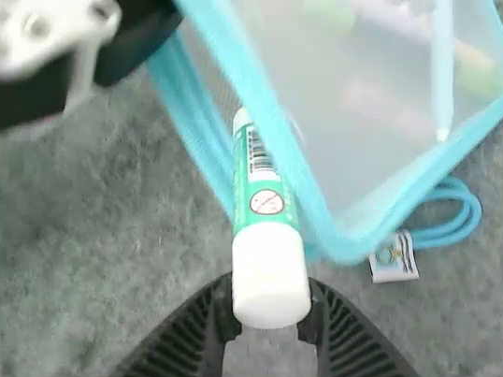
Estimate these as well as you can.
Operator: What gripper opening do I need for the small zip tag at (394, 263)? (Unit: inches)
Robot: Best guess: 1.1 in.
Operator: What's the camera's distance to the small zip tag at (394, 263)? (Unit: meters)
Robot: 0.261 m or so.
